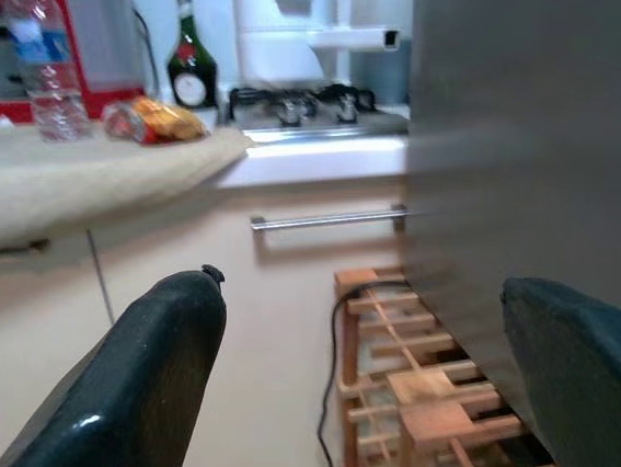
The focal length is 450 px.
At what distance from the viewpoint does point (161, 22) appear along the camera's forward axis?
0.929 m

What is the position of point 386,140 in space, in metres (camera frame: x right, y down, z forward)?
(0.093, -0.113, 0.544)

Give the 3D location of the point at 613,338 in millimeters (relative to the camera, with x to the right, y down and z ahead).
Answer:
(47, 16, 66)

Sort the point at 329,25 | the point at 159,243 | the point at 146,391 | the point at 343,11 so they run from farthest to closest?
1. the point at 343,11
2. the point at 329,25
3. the point at 159,243
4. the point at 146,391

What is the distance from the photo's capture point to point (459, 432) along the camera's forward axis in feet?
1.107

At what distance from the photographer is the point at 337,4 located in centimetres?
80.3

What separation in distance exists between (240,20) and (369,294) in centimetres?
54.2

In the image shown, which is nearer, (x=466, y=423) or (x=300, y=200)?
(x=466, y=423)

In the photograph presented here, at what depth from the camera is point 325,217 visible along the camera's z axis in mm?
558

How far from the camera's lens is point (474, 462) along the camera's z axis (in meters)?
0.340

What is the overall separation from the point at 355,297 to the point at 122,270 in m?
0.288

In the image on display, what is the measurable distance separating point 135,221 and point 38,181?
0.103 m

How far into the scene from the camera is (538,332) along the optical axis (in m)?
0.083

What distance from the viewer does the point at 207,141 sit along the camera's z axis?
1.735 ft

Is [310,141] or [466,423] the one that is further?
[310,141]

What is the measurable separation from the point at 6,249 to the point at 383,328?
420mm

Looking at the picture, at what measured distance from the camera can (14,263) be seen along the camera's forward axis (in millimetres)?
513

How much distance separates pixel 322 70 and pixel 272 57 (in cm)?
9.1

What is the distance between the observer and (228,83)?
983mm

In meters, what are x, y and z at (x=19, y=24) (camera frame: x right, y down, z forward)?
(-0.358, -0.257, 0.564)

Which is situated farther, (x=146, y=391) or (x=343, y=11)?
(x=343, y=11)

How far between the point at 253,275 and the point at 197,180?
0.148 metres

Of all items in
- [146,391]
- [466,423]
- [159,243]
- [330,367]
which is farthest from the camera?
[330,367]
